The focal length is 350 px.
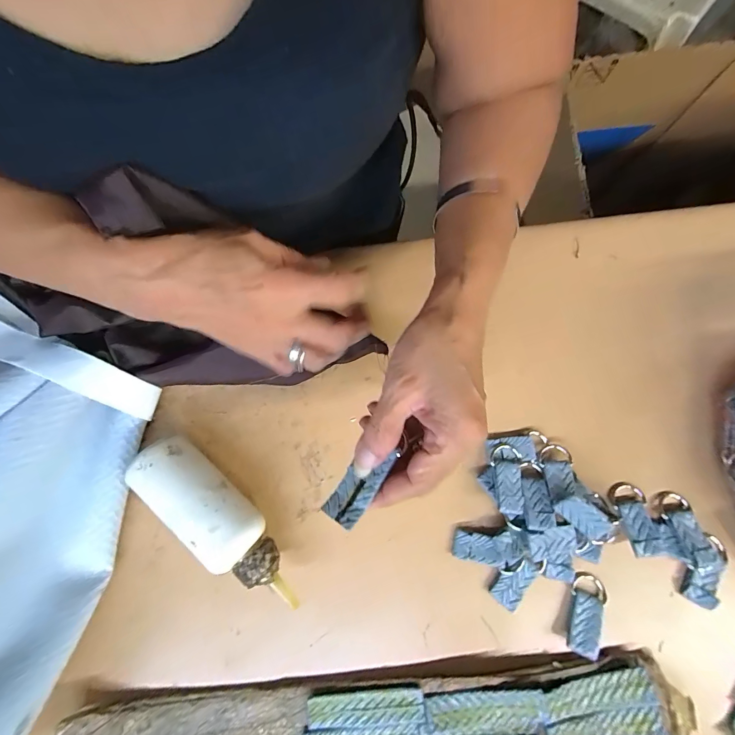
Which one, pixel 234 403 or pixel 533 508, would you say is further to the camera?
pixel 234 403

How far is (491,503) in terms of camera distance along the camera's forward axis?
267 mm

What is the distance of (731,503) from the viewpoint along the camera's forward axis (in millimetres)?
266

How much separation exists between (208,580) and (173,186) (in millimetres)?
269

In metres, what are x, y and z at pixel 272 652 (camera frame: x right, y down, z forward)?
(-0.067, 0.201, 0.245)

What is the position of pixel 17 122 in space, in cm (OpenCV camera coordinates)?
(-16.6, -11.6, 16.4)

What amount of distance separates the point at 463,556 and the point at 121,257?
0.952 ft

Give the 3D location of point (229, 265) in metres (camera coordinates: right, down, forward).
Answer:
(-0.072, -0.053, 0.181)

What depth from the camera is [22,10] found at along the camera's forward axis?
0.14 metres

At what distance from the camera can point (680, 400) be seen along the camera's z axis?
0.28 meters

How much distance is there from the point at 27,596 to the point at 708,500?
48.0 cm

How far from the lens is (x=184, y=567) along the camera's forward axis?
0.859 ft

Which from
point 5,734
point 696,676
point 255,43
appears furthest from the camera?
point 696,676

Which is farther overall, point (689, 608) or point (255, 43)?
point (689, 608)

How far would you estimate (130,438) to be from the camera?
261 millimetres

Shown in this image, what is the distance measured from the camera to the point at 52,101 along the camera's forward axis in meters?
0.16

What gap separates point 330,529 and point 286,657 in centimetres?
8.8

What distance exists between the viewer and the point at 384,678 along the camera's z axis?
0.783 feet

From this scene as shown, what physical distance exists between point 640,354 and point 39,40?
418 mm

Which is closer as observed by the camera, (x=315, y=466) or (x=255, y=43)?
(x=255, y=43)

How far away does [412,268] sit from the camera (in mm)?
334

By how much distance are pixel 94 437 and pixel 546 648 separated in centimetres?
35.8

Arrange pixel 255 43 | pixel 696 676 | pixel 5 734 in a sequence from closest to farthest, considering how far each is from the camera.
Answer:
pixel 255 43 < pixel 5 734 < pixel 696 676
